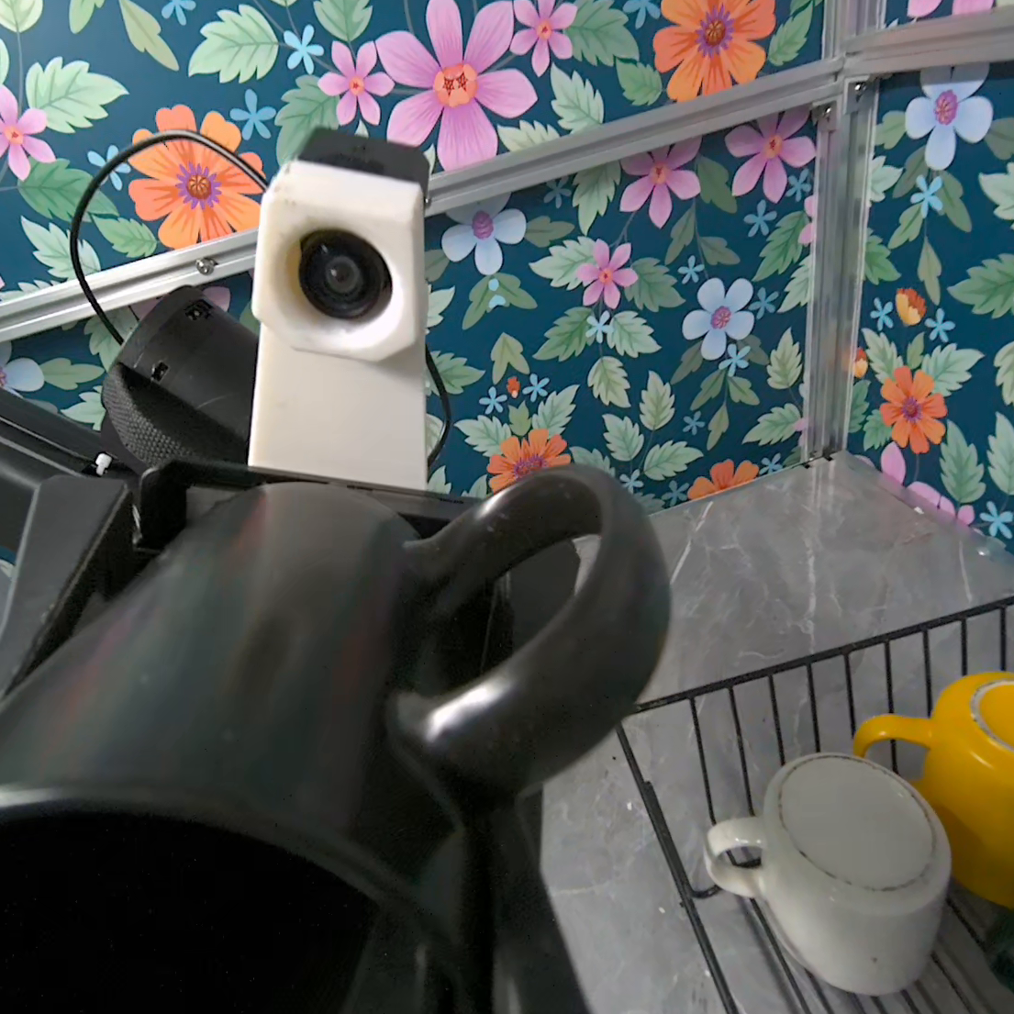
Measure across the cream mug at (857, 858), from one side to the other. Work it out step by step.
Physical size ≈ 10.4 cm
Edge pixels: (781, 937), (919, 796)
Size in pixels = √((919 - 781)² + (937 - 796)²) = 197 px
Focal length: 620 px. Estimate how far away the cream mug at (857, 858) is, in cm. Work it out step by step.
Depth = focal length × physical size / size in pixels = 620 × 10.4 / 197 = 32.7 cm
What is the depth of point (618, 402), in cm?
75.1
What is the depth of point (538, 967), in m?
0.063
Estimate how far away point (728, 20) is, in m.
0.589
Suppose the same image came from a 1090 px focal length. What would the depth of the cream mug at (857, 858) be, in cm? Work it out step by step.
Depth = focal length × physical size / size in pixels = 1090 × 10.4 / 197 = 57.5 cm
